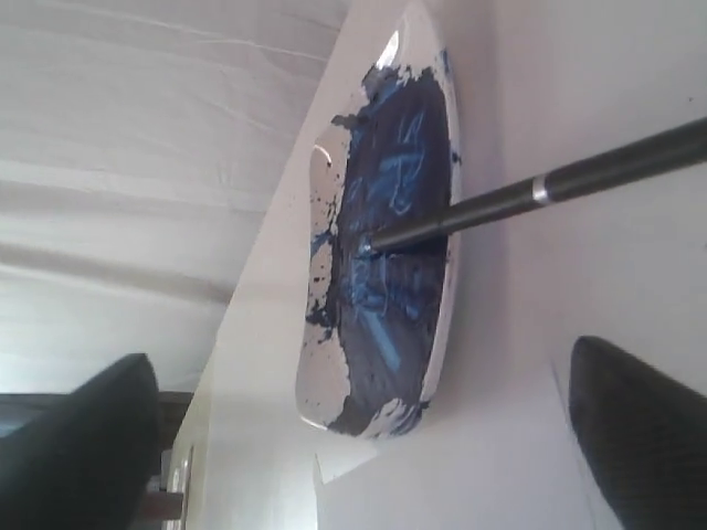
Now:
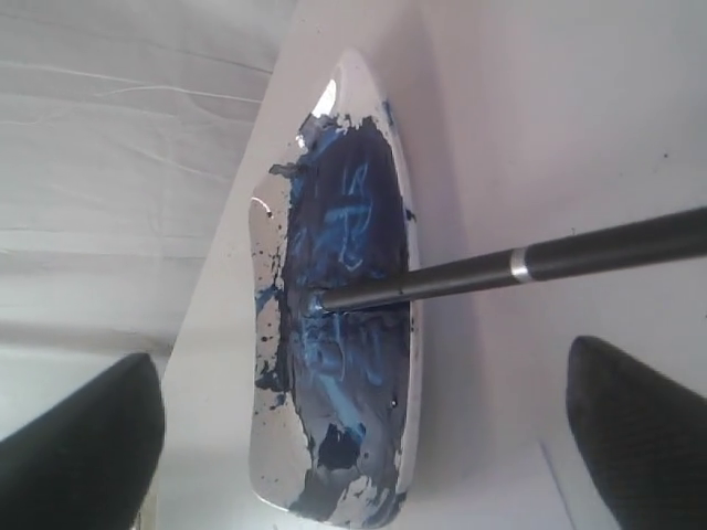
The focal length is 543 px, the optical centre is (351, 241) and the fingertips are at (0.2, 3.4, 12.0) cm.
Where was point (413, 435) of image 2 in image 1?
[440, 354]
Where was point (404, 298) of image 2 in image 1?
[443, 231]
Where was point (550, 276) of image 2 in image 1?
[568, 196]
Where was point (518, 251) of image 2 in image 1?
[540, 176]
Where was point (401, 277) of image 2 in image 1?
[441, 212]
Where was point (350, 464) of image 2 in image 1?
[385, 389]
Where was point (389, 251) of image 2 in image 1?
[435, 194]
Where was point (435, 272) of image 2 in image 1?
[471, 203]
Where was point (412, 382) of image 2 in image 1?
[443, 308]
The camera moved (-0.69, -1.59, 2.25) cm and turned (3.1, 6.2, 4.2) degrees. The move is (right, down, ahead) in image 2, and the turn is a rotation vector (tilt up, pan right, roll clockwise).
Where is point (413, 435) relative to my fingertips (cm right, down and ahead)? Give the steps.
Same point in image 1: (440, 354)
Lens distortion: small
With the camera's turn undone = (440, 354) rotated by (-3.1, -6.2, -4.2) degrees = (390, 379)
Shift in y = 379 - 435 = -56 px
Pixels from centre = 379 - 241 = 138 px
Depth = (focal length × move down - pixels from centre × move ahead) / shift = (543 × (-1.59) - 138 × 2.25) / (-56) = (-863.37 - 310.5) / (-56) = -1173.87 / (-56) = 21.0 cm
Right of the camera = (x - centre x) × depth / focal length = (413 - 351) × 21.0 / 543 = 2.4 cm
Down from the camera = (y - centre y) × depth / focal length = (435 - 241) × 21.0 / 543 = 7.5 cm
From the fingertips = (right, down, depth) - fingertips = (2.4, 7.5, 21.0) - (0.2, 3.4, 12.0) = (2.2, 4.1, 9.0) cm
Is that point where the fingertips would close? no
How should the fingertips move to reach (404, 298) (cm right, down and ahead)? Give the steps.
Same point in image 1: (443, 231)
Lens distortion: small
With the camera's turn undone = (443, 231) rotated by (-3.1, -6.2, -4.2) degrees = (384, 256)
Shift in y = 256 - 298 = -42 px
Pixels from centre = 256 - 241 = 15 px
Depth = (focal length × move down - pixels from centre × move ahead) / shift = (543 × (-1.59) - 15 × 2.25) / (-42) = (-863.37 - 33.75) / (-42) = -897.12 / (-42) = 21.4 cm
Right of the camera = (x - centre x) × depth / focal length = (404 - 351) × 21.4 / 543 = 2.1 cm
Down from the camera = (y - centre y) × depth / focal length = (298 - 241) × 21.4 / 543 = 2.2 cm
From the fingertips = (right, down, depth) - fingertips = (2.1, 2.2, 21.4) - (0.2, 3.4, 12.0) = (1.9, -1.2, 9.4) cm
Is that point where the fingertips would close? no
